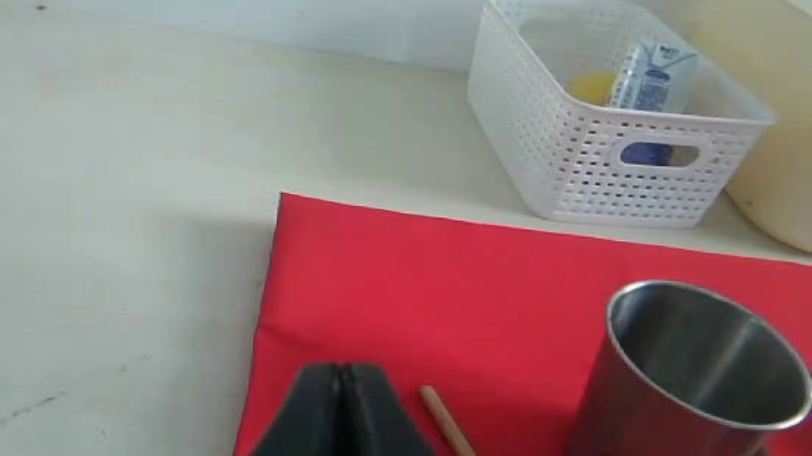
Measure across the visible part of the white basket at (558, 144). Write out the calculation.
Actual size: about 22.1 cm
Opposite edges: (468, 96), (762, 131)
Apparent size = sqrt((762 - 468)^2 + (131 - 96)^2) = 296 px
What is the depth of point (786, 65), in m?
0.49
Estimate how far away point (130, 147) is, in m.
0.49
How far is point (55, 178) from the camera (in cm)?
44.8
